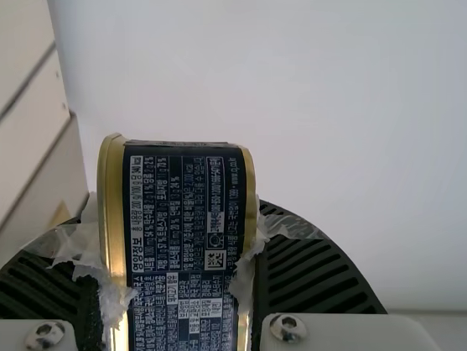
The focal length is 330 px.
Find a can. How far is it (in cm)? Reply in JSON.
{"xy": [178, 201], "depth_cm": 9.7}
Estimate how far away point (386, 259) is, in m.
1.003
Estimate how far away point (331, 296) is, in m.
0.080
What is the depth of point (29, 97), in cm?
69.0
